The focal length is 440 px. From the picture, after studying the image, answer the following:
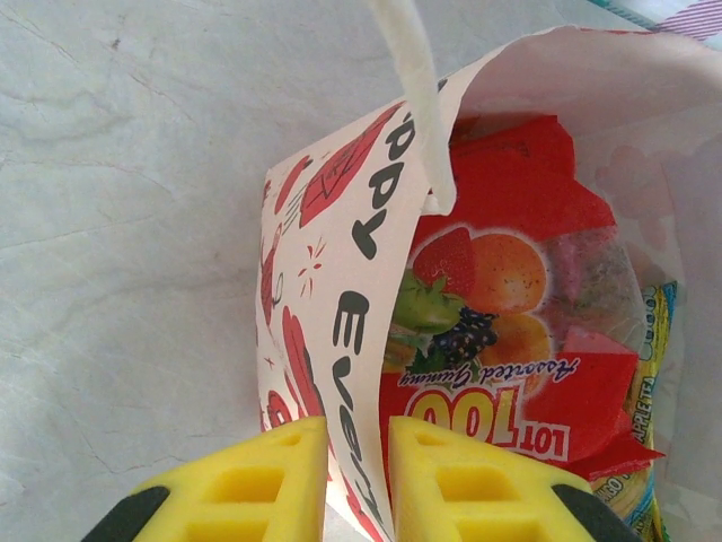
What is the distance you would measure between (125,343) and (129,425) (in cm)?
5.5

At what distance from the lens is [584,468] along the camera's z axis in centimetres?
16.7

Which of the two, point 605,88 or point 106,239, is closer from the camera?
point 605,88

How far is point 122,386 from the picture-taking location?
0.964ft

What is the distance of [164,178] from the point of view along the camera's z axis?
0.308 metres

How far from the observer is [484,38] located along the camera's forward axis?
43.4 cm

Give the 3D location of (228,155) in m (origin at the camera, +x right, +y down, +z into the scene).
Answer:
(-0.093, -0.087, 0.327)

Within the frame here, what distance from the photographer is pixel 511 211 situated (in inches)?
7.02

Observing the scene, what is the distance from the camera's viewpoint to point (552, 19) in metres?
0.476

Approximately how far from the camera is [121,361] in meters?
0.294

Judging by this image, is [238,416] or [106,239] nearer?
[106,239]

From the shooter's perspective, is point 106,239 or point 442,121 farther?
point 106,239

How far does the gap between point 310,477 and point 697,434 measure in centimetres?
21.7

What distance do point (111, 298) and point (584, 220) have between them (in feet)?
0.925

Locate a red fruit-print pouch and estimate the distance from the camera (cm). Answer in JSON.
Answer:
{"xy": [509, 339], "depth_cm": 17.8}

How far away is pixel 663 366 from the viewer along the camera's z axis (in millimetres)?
216

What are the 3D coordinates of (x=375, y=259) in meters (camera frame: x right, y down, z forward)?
(0.005, -0.003, 0.100)

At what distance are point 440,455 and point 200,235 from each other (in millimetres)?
281
